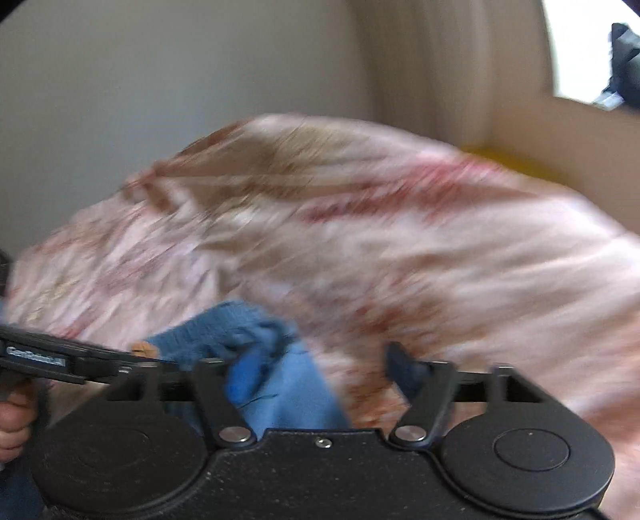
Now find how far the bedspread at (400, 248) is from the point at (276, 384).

Somewhere around 130 millimeters.

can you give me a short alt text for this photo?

a black gripper reaches toward blue fabric lying on a blotchy pink and cream cover.

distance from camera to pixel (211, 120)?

Close to 1527 millimeters.

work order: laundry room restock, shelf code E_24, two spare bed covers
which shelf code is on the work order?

E_24

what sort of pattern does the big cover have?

it has blurry, blotchy patches of red, pink and brown on a pale background.

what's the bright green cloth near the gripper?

it's blue, not green

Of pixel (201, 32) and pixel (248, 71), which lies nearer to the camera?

It's pixel (201, 32).

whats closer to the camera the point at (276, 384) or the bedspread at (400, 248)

It looks like the point at (276, 384) is nearer.

